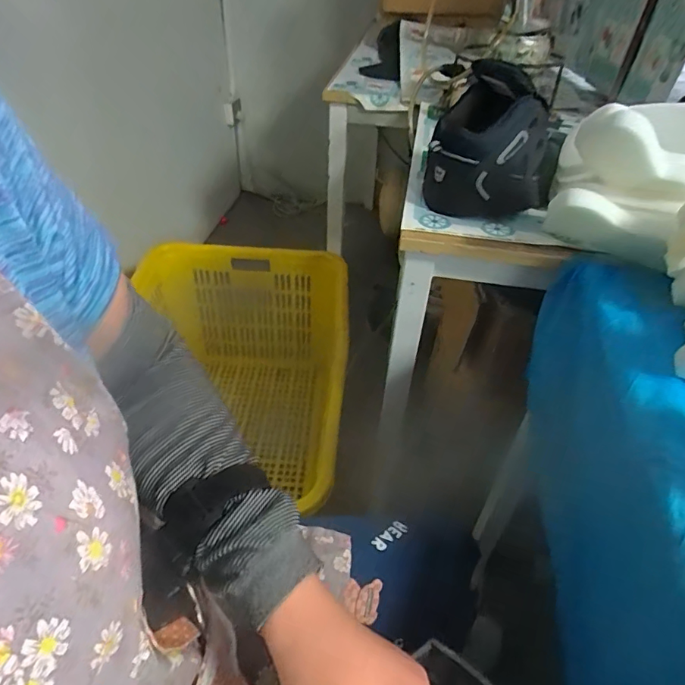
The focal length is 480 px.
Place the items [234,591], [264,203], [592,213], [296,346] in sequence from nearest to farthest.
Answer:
[234,591] < [592,213] < [296,346] < [264,203]

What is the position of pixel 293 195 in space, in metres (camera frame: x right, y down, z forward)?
(-0.233, -0.698, 2.283)

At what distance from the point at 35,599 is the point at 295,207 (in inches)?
89.88

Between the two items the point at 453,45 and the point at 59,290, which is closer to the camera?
the point at 59,290

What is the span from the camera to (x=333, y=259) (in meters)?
1.274

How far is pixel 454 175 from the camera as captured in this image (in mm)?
607

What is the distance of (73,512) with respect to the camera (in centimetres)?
20.3

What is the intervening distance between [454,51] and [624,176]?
0.856 metres

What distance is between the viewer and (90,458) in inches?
8.86

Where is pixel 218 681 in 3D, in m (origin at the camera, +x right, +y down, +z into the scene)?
(-0.085, 0.233, 0.329)

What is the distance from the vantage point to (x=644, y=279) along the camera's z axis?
56.4 cm

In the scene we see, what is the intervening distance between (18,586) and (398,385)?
696 millimetres

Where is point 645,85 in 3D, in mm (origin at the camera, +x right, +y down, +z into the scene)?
(625, -531, 990)

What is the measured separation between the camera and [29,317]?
206 mm

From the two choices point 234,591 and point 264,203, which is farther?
point 264,203

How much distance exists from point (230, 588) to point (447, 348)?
1.065 meters

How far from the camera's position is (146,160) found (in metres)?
2.168

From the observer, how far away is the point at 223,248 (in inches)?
50.81

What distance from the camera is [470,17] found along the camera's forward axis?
1316 millimetres

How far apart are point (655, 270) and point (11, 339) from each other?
0.620 metres

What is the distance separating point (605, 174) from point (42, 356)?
22.10 inches

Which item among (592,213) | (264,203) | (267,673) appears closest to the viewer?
(267,673)

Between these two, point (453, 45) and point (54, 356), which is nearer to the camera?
point (54, 356)
